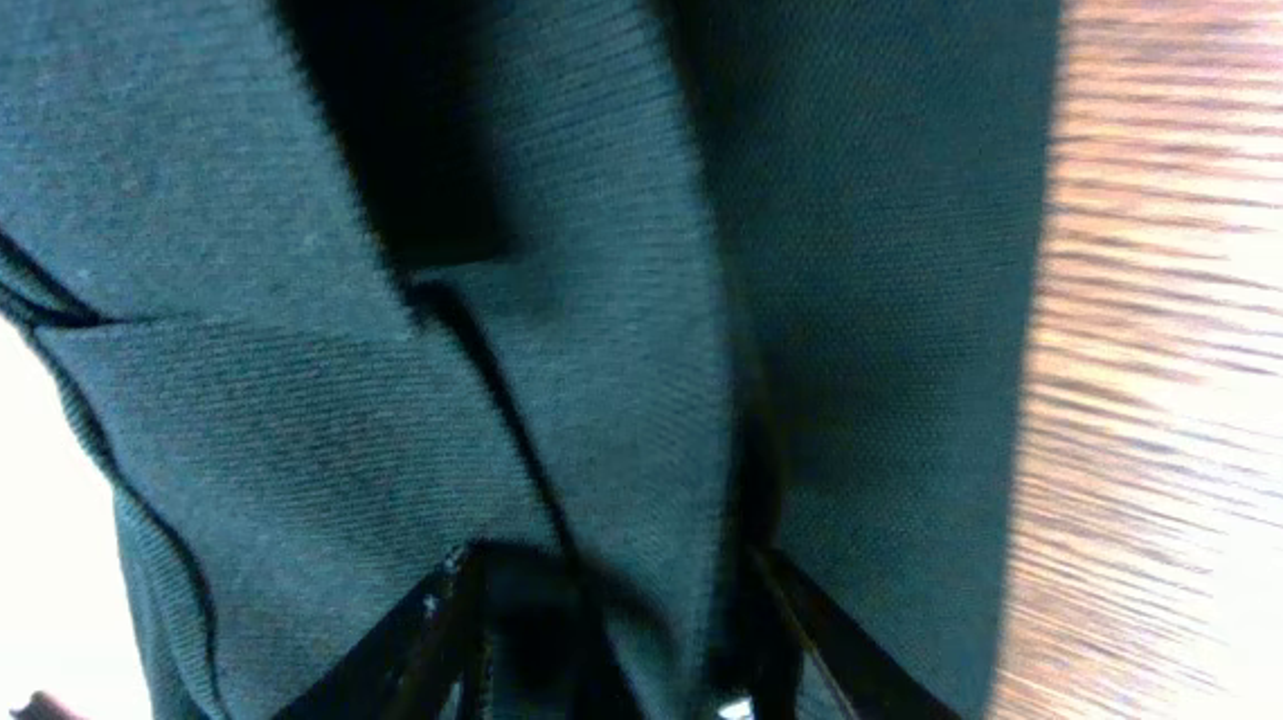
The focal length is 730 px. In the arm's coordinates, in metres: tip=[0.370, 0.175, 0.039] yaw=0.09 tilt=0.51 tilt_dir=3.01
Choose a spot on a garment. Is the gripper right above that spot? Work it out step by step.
Garment: at (714, 97)
Where the gripper would land: (647, 558)
Gap right in the picture: about -0.004 m
Gap up in the picture: about 0.060 m
Picture right, in the arm's axes = (cos(yaw), sin(yaw)) = (cos(0.09), sin(0.09)) = (0.996, 0.090)
Picture up, in the arm's axes = (-sin(yaw), cos(yaw)) = (-0.090, 0.996)
Move = gap right * picture right + gap up * picture up = -0.004 * (0.996, 0.090) + 0.060 * (-0.090, 0.996) = (-0.009, 0.059) m
New position = tip + move = (0.370, 0.175) + (-0.009, 0.059) = (0.361, 0.234) m
Length of the move = sqrt((-0.009)^2 + 0.059^2) = 0.060 m
Lined up (within 0.02 m)? 0.060 >= 0.02, so no
